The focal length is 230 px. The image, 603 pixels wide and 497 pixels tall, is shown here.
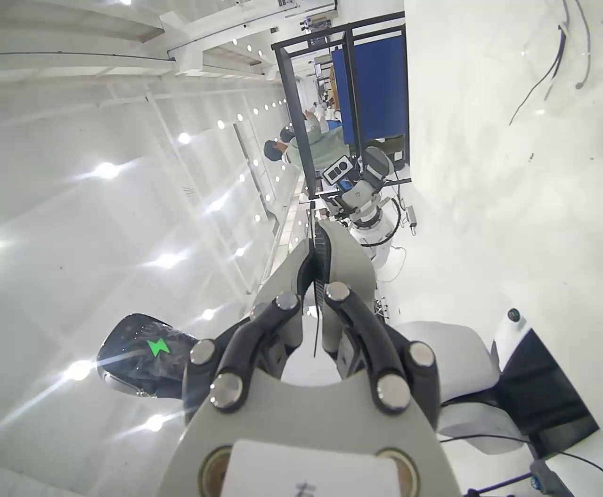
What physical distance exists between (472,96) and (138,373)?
84.0 cm

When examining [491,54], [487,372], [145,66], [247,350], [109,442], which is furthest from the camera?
[145,66]

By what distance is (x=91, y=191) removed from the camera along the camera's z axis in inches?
116.69

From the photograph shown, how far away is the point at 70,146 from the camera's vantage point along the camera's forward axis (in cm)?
276.8

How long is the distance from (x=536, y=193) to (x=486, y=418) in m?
0.464

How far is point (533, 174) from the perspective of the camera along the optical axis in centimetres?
25.3

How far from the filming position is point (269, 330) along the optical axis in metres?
0.078

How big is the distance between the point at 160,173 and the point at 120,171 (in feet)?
2.143

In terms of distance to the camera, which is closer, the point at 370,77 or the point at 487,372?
the point at 487,372

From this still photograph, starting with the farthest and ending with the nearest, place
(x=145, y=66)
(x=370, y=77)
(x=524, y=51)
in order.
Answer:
(x=145, y=66), (x=370, y=77), (x=524, y=51)

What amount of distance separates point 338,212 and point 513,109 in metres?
0.269

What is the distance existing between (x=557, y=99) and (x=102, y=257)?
14.183 feet

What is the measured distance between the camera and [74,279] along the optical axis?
8.971 feet

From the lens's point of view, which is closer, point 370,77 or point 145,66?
point 370,77

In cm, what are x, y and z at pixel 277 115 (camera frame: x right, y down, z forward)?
(-105.6, -395.7, 727.4)

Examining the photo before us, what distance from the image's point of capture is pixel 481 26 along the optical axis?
11.18 inches

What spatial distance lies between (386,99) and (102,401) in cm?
499.3

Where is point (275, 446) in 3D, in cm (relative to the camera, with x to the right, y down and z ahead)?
(-0.8, 4.7, 4.8)

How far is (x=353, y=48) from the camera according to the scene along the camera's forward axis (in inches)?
40.82

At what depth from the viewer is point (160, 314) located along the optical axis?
12.002 ft

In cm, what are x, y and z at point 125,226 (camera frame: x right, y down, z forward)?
(-287.4, -16.4, 332.7)

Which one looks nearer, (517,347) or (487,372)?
(487,372)

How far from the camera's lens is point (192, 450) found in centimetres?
4.8
